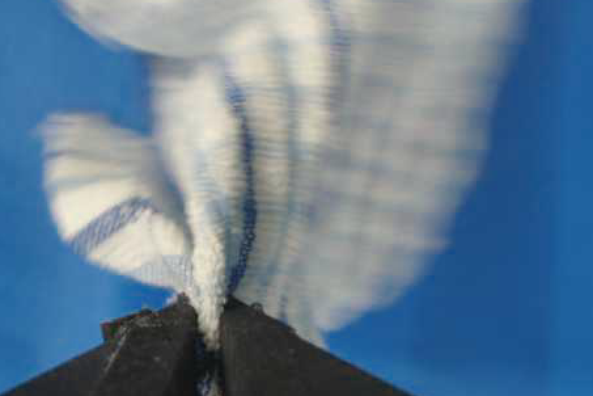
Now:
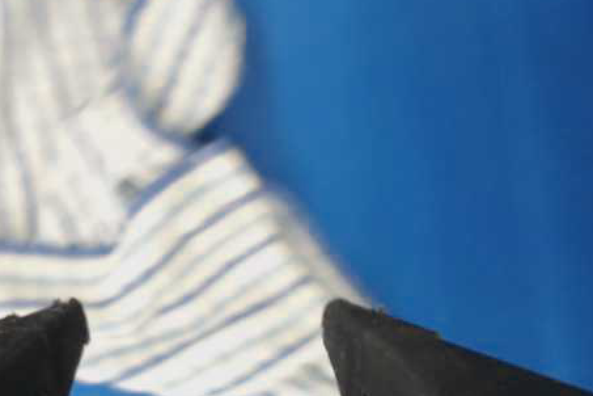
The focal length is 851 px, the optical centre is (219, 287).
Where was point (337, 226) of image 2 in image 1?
out of view
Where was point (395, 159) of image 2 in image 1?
out of view
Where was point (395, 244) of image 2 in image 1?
out of view
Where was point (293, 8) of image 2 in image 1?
out of view
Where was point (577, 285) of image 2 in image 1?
out of view
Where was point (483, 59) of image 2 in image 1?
out of view
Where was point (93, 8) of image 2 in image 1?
out of view
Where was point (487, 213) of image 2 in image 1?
out of view
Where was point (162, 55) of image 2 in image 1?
out of view
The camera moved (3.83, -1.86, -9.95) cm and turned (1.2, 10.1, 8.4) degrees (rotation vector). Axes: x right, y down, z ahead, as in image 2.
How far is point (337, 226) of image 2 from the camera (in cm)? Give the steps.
Same point in image 1: out of view, so can't triangulate
Estimated depth ≈ 43.2 cm
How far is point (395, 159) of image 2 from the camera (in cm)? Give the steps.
Same point in image 1: out of view, so can't triangulate
Estimated depth ≈ 44.0 cm
